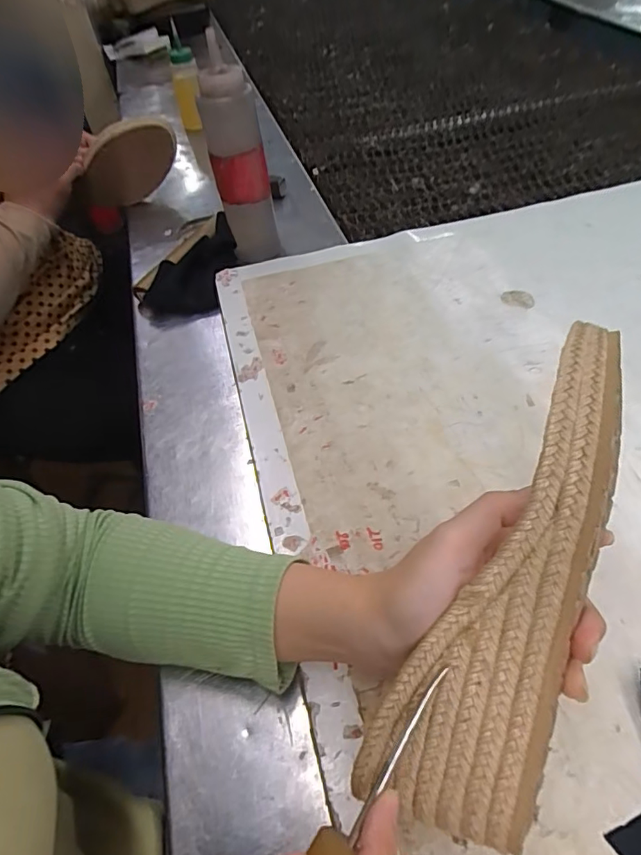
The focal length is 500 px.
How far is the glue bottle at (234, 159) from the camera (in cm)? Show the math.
Edge pixels: (210, 26), (258, 262)
Physical size ≈ 25.5 cm
Size in pixels = √((258 − 210)² + (262 − 26)²) = 241 px
Distance = focal length × physical size / size in pixels = 500 × 25.5 / 241 = 52.9 cm
